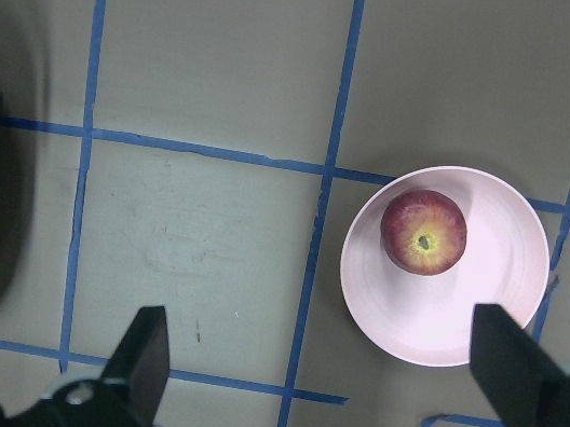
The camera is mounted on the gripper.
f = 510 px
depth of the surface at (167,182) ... 20 inches
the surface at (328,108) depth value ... 19 inches
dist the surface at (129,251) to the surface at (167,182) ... 3 inches
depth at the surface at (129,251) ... 20 inches
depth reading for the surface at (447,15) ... 18 inches
